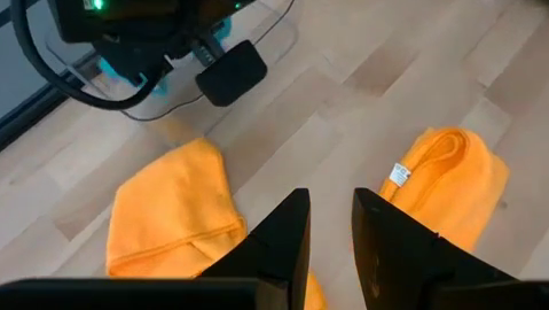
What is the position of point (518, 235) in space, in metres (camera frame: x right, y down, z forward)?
(0.263, 0.087, 0.384)

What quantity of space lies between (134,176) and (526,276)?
1.386 ft

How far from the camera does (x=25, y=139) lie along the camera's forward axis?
45.6 cm

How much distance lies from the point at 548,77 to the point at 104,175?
556mm

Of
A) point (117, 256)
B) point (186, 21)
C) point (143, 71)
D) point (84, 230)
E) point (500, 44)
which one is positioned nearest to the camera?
point (186, 21)

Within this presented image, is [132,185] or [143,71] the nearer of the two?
[143,71]

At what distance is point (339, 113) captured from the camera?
0.45 meters

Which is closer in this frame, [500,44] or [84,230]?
[84,230]

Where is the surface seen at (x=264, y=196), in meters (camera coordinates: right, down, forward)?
(-0.011, 0.046, 0.417)

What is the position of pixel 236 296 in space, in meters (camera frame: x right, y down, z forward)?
(-0.004, 0.013, 0.036)

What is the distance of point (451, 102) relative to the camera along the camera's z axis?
1.450 feet

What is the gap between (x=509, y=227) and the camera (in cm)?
38.7

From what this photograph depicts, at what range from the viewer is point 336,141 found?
434mm

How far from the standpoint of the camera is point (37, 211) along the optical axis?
0.43m

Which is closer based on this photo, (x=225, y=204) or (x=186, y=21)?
(x=186, y=21)

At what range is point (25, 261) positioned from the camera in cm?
40.8

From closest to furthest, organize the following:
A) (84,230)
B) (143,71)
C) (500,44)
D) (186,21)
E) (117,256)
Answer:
1. (186,21)
2. (143,71)
3. (117,256)
4. (84,230)
5. (500,44)

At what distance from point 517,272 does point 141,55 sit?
41.3 centimetres

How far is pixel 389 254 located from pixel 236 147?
374 mm

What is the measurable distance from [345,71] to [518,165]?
0.761 ft

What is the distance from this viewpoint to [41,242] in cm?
41.4

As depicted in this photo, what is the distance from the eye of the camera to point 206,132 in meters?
0.45

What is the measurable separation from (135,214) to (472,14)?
0.49m
